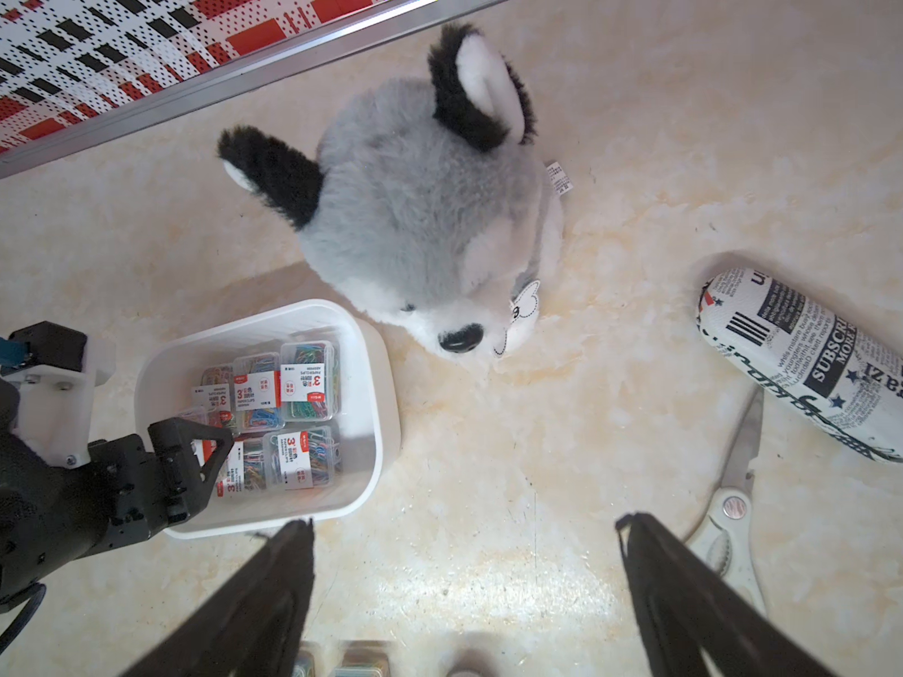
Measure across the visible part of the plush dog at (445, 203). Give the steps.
True span ≈ 10.3 cm
Edge pixels: (311, 268), (538, 159)
Span in pixels = √((538 − 311)² + (268 − 159)²) = 252 px
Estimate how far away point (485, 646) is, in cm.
32.8
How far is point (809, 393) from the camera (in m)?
0.253
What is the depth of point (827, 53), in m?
0.293
